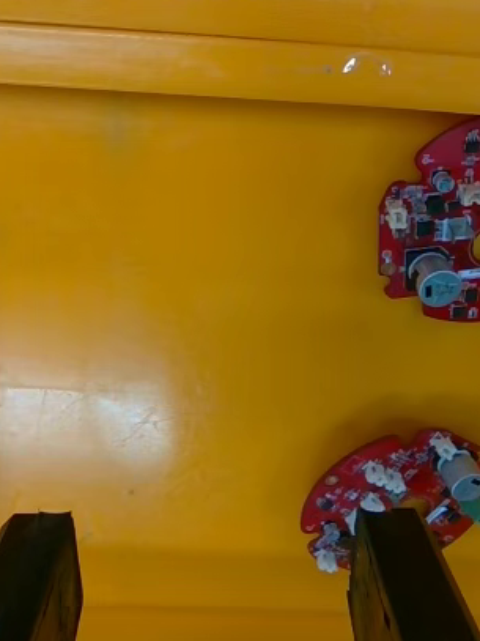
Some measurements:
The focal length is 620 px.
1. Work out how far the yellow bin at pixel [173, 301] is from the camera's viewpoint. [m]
0.253 m
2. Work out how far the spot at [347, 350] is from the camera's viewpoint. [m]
0.268 m
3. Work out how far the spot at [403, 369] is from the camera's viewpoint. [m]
0.273 m
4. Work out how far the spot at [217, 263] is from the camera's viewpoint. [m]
0.246 m
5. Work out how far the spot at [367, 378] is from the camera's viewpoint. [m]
0.275 m
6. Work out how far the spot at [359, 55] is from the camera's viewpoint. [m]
0.151 m
